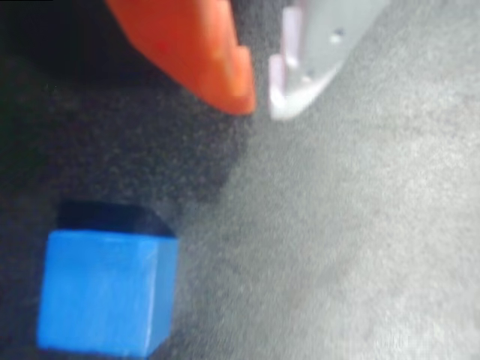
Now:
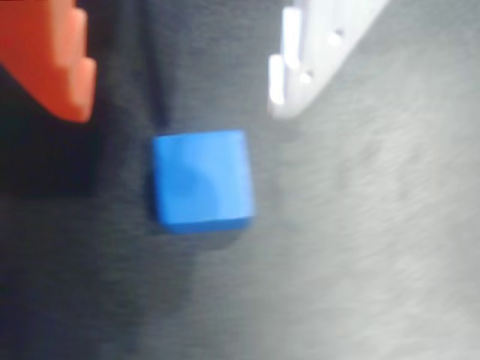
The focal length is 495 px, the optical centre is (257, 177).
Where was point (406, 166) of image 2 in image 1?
[382, 302]
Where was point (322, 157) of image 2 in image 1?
[274, 271]
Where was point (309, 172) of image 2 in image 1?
[253, 287]
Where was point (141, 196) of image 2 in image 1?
hidden
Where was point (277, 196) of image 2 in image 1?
[207, 311]
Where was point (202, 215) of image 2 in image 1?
[83, 347]
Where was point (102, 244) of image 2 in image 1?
out of view
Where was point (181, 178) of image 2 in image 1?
[68, 293]
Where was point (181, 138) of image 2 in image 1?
[79, 238]
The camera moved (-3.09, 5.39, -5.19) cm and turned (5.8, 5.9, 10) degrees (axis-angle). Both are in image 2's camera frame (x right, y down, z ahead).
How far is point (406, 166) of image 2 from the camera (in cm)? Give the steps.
Match in image 1: (382, 302)
Lens distortion: small
Corrected for the turn = (382, 302) rotated by (-5.8, -5.9, -10) degrees = (356, 333)
Shift in y = 333 - 166 = 167 px
Pixels from centre = 333 - 177 = 156 px
Depth = (focal length * move down - pixels from centre * move ahead) / shift = (495 * 5.39 - 156 * (-5.19)) / 167 = (2668.05 - (-809.64)) / 167 = 3477.69 / 167 = 20.8 cm
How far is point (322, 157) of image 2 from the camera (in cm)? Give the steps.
Match in image 1: (274, 271)
Lens distortion: small
Corrected for the turn = (274, 271) rotated by (-5.8, -5.9, -10) degrees = (244, 324)
Shift in y = 324 - 157 = 167 px
Pixels from centre = 324 - 177 = 147 px
Depth = (focal length * move down - pixels from centre * move ahead) / shift = (495 * 5.39 - 147 * (-5.19)) / 167 = (2668.05 - (-762.93)) / 167 = 3430.98 / 167 = 20.5 cm
